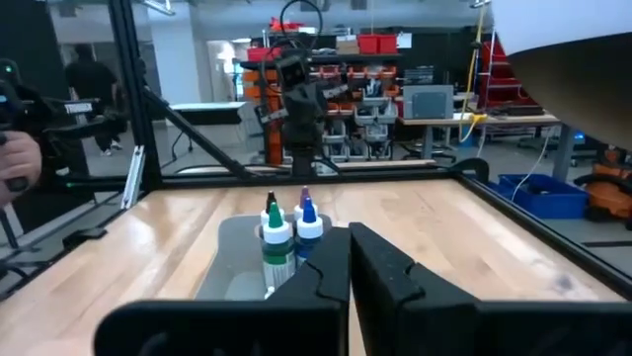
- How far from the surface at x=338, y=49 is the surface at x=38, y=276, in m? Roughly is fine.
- Estimated: 1.90 m.
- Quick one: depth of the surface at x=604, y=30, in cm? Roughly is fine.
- Roughly 11 cm.
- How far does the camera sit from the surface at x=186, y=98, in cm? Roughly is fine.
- Estimated at 437 cm.
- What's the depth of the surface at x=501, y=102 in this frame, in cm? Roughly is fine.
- Close to 344 cm.
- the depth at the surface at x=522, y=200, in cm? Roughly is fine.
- Looks like 215 cm.
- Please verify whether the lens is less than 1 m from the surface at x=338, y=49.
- no
